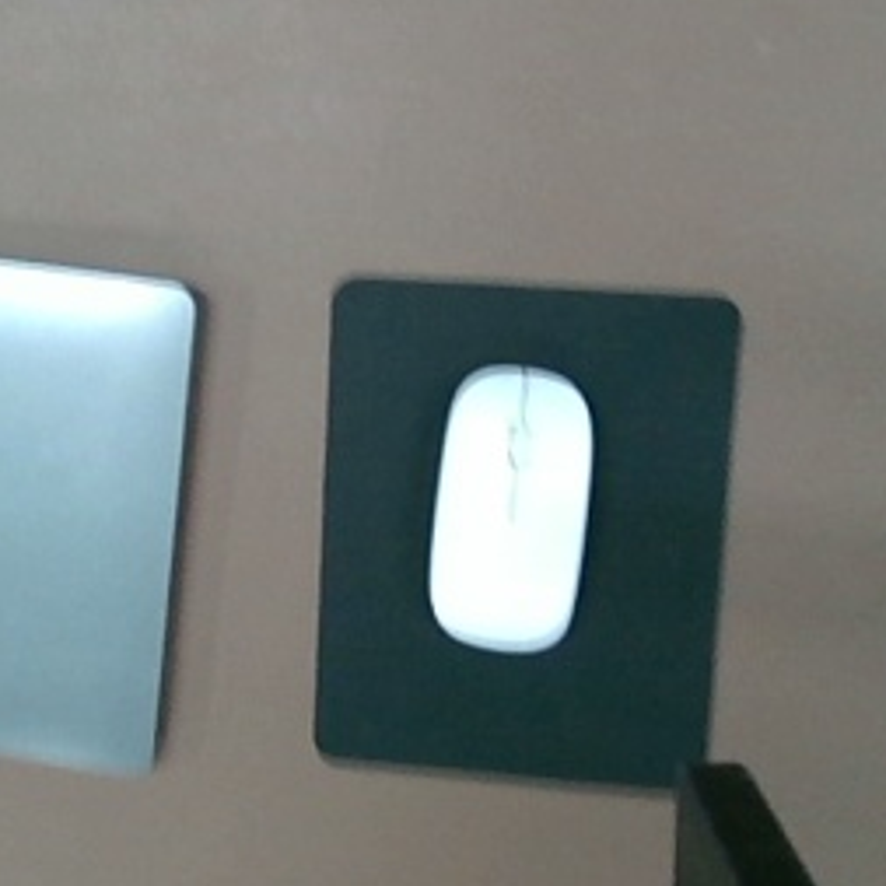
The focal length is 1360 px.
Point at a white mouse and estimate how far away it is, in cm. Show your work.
Position in the image: (516, 435)
Opposite edges: (497, 648), (525, 369)
Apparent span = √((525 - 497)² + (648 - 369)²) = 280 px
Real span ≈ 11.3 cm
Distance = focal length · real span / apparent span = 1360 · 11.3 / 280 = 54.9 cm
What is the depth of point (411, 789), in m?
0.578
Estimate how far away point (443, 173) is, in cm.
54.9
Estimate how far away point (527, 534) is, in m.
0.535
